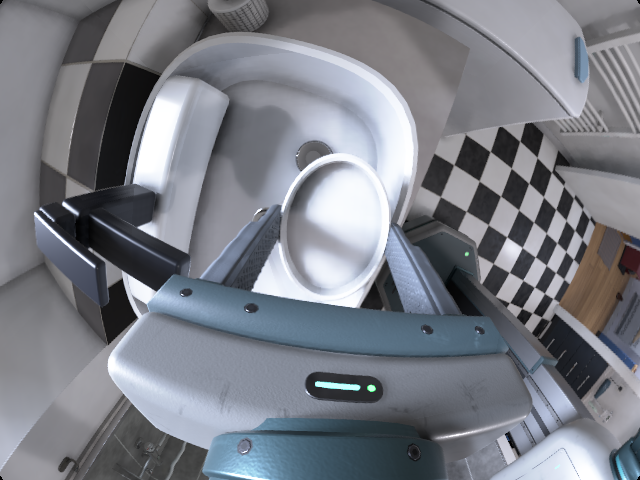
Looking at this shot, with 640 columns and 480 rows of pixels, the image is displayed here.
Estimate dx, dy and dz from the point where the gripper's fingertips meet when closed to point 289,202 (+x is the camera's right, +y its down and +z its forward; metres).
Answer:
(-0.037, -0.018, -0.019)

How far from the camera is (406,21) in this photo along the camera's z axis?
0.878ft

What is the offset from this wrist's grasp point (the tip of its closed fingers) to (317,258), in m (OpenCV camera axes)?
(-0.015, 0.029, 0.006)

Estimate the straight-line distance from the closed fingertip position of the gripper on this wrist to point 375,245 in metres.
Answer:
0.04

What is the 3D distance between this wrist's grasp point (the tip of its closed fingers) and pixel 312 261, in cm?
3.8

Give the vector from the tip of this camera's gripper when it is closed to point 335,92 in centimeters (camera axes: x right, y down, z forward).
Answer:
(0.8, -18.6, 7.2)

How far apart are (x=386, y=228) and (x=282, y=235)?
0.09 meters

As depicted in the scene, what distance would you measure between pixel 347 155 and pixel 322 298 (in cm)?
12.4

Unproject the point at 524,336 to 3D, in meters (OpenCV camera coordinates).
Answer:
(0.637, 0.301, 0.510)

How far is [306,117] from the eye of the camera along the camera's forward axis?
0.31m

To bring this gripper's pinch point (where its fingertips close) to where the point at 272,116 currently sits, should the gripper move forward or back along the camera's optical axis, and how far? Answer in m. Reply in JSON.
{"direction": "forward", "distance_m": 0.105}

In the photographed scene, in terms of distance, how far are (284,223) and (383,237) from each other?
0.08 meters

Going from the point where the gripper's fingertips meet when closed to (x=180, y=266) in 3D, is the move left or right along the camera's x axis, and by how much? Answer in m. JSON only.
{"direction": "left", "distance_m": 0.112}

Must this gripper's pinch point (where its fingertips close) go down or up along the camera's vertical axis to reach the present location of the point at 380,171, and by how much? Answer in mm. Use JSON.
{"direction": "up", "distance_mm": 85}

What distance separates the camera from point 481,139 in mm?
1076

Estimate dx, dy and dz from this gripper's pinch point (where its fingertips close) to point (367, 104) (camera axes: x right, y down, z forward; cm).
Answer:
(4.6, -15.4, 5.1)

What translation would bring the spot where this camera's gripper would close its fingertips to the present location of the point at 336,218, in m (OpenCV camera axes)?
(0.001, -0.006, -0.005)

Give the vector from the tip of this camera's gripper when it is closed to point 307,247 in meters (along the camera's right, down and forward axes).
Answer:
(-0.024, 0.019, 0.004)

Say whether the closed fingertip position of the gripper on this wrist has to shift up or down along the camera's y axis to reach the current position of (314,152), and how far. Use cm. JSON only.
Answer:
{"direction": "up", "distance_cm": 10.2}

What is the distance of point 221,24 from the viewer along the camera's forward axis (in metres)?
0.28
